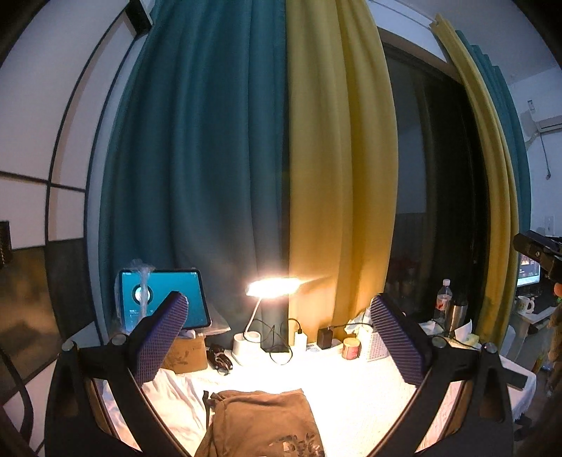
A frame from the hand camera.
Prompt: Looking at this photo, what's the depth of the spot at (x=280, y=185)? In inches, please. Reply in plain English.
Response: The estimated depth of the spot at (x=280, y=185) from the camera is 23.7 inches.

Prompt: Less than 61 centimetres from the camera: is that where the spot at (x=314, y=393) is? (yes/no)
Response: yes

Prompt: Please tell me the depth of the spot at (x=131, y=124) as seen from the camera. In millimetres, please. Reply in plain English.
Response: The z-distance from the camera to the spot at (x=131, y=124) is 454 millimetres.

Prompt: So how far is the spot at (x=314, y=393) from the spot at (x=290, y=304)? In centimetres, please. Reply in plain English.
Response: Straight-line distance, the spot at (x=314, y=393) to the spot at (x=290, y=304): 28.1 centimetres.

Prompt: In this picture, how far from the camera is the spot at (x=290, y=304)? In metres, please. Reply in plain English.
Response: The depth of the spot at (x=290, y=304) is 0.637 metres.

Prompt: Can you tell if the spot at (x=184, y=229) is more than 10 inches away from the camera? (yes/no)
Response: yes

